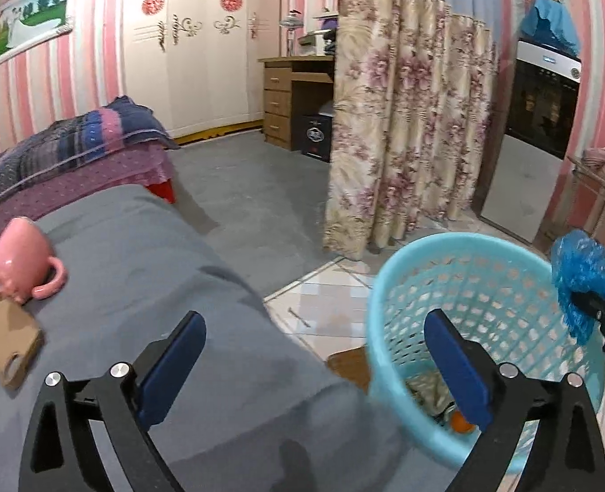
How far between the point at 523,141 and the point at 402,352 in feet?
4.101

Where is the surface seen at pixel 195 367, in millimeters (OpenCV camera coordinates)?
(-72, 81, 160)

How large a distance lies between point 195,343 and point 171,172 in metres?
1.112

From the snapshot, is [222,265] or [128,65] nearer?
[222,265]

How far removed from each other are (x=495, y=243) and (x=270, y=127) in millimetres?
2146

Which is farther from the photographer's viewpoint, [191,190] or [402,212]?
[191,190]

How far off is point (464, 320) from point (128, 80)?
8.505 ft

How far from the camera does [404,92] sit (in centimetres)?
65.8

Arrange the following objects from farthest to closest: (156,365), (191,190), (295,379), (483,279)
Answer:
(191,190) > (483,279) > (295,379) > (156,365)

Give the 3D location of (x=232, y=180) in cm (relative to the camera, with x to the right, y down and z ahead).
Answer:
(-43.1, -40.0, 160.9)

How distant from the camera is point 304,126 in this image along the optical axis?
1883 mm

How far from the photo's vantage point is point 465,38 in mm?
654

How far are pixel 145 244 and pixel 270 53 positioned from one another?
9.272ft

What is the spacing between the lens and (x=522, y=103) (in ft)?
2.785

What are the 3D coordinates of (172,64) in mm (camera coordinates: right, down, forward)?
(-1156, -1557, 1802)

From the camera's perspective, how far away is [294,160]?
1.863m

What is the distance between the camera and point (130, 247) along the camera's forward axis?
0.832ft

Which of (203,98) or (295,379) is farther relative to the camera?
(203,98)

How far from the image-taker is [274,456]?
0.383ft

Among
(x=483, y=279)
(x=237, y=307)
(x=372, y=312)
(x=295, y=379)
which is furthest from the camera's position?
(x=483, y=279)

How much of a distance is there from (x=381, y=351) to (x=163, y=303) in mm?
166

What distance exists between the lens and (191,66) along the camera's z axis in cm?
192.1

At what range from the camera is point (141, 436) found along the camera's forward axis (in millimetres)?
42
